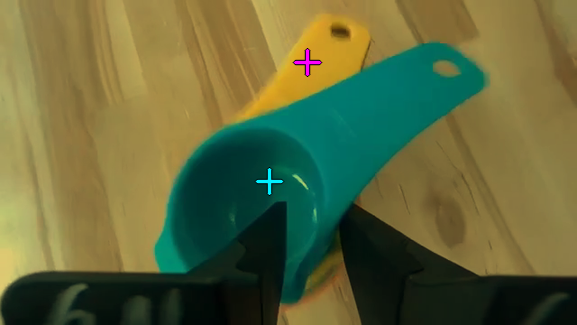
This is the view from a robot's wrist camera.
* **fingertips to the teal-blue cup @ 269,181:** 23 mm
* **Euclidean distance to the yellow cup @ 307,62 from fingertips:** 65 mm
